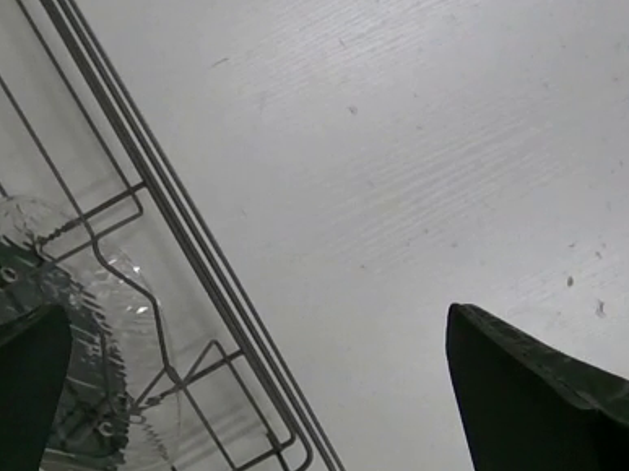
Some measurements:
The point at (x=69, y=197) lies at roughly 35.9 centimeters from the camera.
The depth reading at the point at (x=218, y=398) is 38.1 centimeters.
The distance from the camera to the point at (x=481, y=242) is 39.6 centimeters.
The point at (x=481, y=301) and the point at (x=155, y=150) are 21.8 centimeters apart.
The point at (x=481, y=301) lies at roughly 39.9 centimeters from the camera.
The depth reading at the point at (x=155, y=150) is 36.6 centimeters.
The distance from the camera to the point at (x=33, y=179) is 35.6 centimeters.
